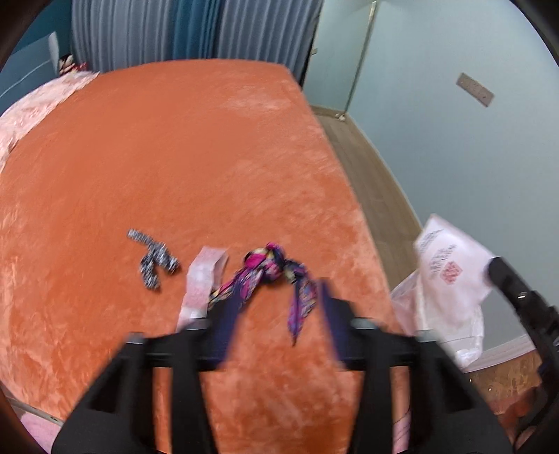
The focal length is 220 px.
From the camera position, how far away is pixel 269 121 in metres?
0.58

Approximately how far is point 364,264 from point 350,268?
0.110ft

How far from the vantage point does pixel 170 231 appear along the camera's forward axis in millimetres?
316

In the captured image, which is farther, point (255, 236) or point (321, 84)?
point (321, 84)

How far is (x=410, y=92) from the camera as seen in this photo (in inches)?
41.18

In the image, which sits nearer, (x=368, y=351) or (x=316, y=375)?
(x=368, y=351)

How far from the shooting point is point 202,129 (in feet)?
1.65

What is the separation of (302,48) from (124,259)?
200.2 centimetres

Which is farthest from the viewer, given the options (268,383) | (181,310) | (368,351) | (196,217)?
(196,217)

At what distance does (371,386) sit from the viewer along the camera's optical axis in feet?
0.15

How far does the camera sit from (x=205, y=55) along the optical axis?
4.298 ft

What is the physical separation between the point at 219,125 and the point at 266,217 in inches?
13.02

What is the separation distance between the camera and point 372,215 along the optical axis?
1.16 metres

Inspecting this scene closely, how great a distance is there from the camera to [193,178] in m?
0.39

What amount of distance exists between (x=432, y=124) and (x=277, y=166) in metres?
1.14

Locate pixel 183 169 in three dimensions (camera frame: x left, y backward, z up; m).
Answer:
(0.200, -0.401, 0.117)

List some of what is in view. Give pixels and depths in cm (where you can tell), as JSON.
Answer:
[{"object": "orange bed", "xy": [175, 157], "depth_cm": 41.9}, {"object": "knotted pink-and-purple scarf", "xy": [269, 267], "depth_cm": 27.6}, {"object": "black-and-white patterned cloth", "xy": [154, 258], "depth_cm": 27.2}, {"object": "translucent pink wrapper", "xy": [203, 279], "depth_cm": 27.2}, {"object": "packet", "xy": [451, 265]}]

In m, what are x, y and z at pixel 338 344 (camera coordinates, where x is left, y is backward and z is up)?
(-0.022, -0.072, -0.045)
